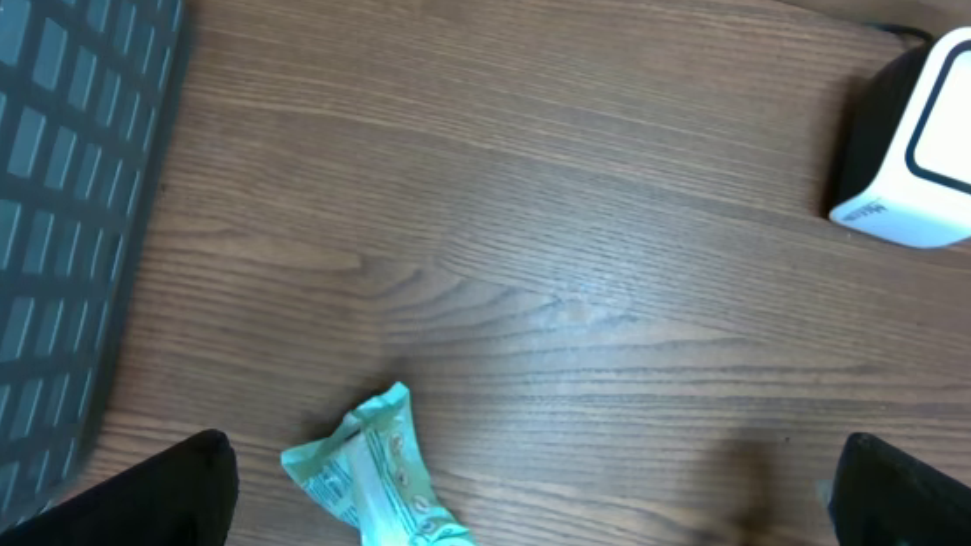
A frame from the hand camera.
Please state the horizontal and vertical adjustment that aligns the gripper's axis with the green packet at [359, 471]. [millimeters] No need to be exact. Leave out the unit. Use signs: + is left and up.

(92, -168)

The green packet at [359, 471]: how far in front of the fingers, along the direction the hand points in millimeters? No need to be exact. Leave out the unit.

159

